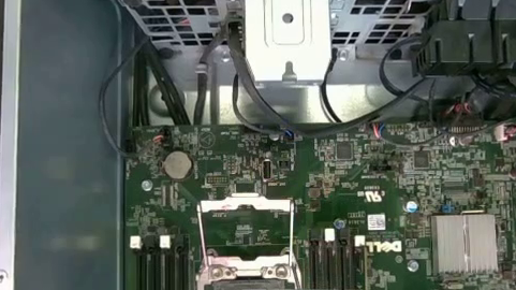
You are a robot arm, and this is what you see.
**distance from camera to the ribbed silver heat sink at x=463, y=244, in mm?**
Depth: 305 mm.

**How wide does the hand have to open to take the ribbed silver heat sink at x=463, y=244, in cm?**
Looks like 5 cm.

